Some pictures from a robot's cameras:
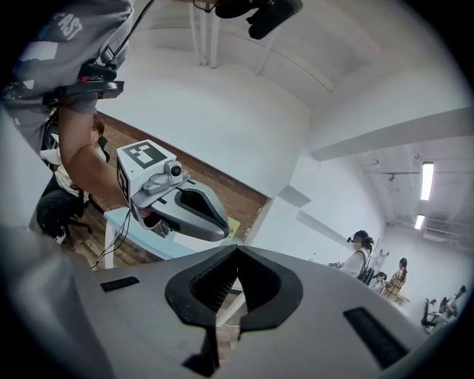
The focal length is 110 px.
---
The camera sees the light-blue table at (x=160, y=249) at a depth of 54 cm.
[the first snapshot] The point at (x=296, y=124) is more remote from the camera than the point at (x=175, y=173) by 122 cm.
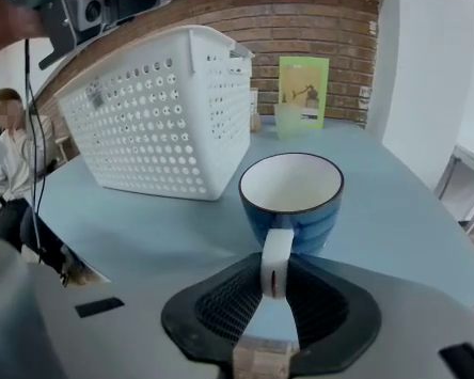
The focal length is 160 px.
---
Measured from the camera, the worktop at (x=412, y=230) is 14 cm away.
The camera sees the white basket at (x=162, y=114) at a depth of 17 cm.
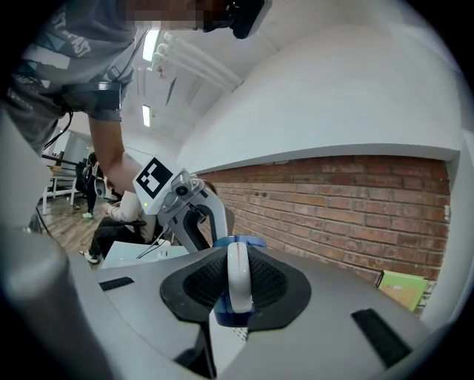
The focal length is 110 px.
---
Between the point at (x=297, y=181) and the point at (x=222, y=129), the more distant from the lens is the point at (x=222, y=129).
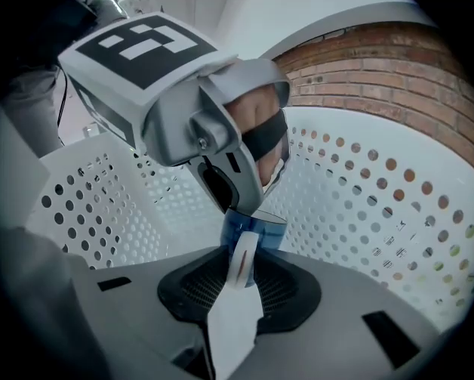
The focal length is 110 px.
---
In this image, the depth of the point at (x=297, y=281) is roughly 4 cm.
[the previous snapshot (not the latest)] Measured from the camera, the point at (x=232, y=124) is 108 cm away.
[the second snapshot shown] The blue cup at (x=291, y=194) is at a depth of 14 cm.
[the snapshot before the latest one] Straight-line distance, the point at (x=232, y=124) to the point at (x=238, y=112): 16 cm.
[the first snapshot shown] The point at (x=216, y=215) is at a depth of 15 cm.
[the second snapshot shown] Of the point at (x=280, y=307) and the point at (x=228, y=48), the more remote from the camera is the point at (x=228, y=48).
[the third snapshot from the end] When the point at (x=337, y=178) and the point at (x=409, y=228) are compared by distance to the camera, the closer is the point at (x=337, y=178).
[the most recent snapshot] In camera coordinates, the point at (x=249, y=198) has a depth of 11 cm.
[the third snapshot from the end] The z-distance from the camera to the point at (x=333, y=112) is 63 cm.
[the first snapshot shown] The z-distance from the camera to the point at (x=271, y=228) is 131 cm.
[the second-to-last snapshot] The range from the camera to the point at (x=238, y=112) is 106 cm.
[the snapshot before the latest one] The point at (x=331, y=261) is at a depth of 37 cm.
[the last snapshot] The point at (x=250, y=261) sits 8 cm from the camera.
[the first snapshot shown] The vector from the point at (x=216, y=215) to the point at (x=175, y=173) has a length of 9 cm.
